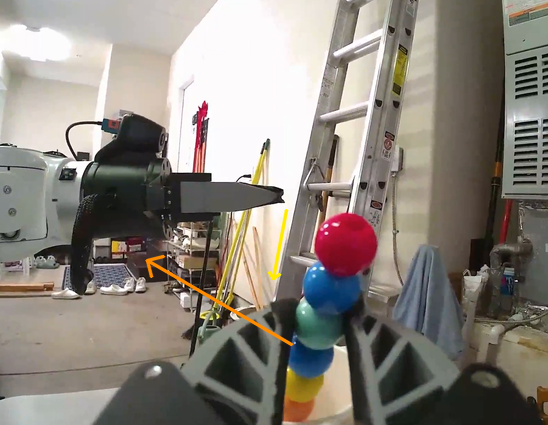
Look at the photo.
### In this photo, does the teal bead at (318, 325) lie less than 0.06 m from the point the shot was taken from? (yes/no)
No.

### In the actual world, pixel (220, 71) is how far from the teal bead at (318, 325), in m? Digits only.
3.6

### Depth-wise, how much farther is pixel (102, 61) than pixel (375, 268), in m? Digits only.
4.0

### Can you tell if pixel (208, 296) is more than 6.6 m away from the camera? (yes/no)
No.

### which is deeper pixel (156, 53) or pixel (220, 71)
pixel (156, 53)

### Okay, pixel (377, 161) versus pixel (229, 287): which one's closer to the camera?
pixel (377, 161)

